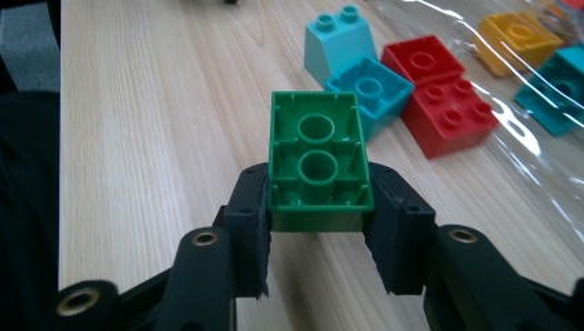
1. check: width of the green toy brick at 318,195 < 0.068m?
yes
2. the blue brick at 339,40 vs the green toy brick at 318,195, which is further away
The blue brick lies farther out.
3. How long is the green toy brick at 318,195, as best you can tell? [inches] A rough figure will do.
Roughly 2in.
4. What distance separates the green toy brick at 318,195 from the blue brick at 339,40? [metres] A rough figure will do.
Close to 0.10m.
